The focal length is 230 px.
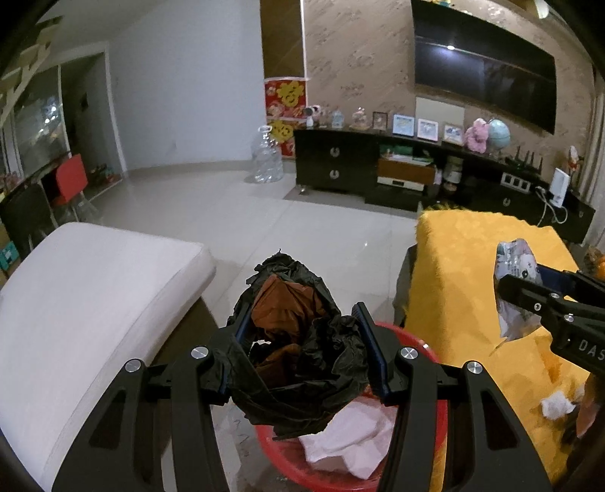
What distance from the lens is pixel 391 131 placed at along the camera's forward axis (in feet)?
3.755

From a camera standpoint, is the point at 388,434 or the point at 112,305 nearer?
the point at 388,434

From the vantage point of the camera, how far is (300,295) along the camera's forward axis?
9.6cm

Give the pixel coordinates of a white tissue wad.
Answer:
[556,405]

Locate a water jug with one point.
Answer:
[269,157]

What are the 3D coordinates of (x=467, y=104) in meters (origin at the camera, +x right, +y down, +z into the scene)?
(1.161, -1.039, 1.083)

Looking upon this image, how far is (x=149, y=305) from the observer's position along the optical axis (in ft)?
0.937

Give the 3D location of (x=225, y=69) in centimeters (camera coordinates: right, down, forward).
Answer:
(-66.3, -155.7, 146.2)

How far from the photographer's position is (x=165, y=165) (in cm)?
229.1

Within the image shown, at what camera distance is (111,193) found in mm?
2101

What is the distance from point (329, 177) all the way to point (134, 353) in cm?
133.0

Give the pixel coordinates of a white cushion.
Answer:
[87, 288]

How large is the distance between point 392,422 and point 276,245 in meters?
0.930

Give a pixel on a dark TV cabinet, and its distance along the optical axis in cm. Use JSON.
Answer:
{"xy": [416, 170], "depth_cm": 120.9}

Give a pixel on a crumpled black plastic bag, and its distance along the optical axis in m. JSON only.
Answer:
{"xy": [303, 363], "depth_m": 0.080}

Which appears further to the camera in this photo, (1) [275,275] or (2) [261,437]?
(2) [261,437]

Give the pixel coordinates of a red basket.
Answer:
(416, 337)

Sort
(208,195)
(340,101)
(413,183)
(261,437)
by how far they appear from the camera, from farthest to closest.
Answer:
(208,195)
(340,101)
(413,183)
(261,437)

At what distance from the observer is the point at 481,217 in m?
0.497

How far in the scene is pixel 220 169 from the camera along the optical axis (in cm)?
206.3

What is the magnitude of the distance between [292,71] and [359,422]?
191.1cm

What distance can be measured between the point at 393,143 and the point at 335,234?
630mm

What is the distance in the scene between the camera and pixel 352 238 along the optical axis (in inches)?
43.59
